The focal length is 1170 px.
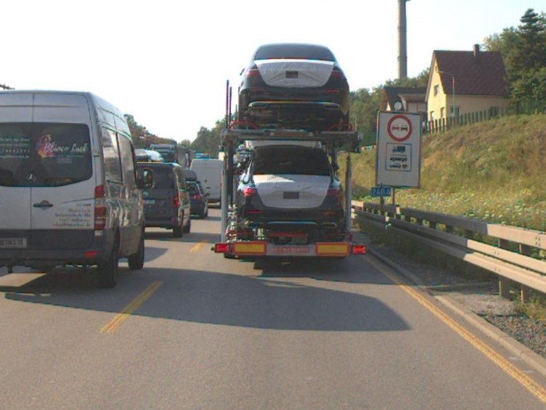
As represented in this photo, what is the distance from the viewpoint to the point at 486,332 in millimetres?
11776

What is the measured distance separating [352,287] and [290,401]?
348 inches

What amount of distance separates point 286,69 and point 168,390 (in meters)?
10.8

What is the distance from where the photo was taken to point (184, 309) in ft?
45.8

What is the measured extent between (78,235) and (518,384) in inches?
301

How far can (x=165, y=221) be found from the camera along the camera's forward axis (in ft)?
104

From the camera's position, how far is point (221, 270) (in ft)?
63.5

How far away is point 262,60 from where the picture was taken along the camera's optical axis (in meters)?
18.9

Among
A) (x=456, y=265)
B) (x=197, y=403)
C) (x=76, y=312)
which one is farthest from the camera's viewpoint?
(x=456, y=265)

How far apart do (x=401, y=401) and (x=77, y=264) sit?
8697 millimetres

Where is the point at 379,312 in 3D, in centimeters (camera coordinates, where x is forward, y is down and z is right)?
(1385, 120, 126)

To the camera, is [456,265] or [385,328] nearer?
[385,328]

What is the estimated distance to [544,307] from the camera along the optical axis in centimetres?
1394

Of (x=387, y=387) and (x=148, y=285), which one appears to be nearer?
(x=387, y=387)

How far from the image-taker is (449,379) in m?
9.16

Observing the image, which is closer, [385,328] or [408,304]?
[385,328]

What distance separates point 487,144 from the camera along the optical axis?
77486 mm

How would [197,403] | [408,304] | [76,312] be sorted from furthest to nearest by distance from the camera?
[408,304] → [76,312] → [197,403]

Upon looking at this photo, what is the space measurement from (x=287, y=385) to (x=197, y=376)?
35.0 inches

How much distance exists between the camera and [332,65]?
18976mm

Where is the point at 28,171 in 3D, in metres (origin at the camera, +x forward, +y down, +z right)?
(15.09, -0.40, -3.13)

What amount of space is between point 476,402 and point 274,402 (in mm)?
1429

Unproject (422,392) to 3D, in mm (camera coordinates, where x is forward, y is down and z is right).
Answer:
(8566, 1303, 1096)
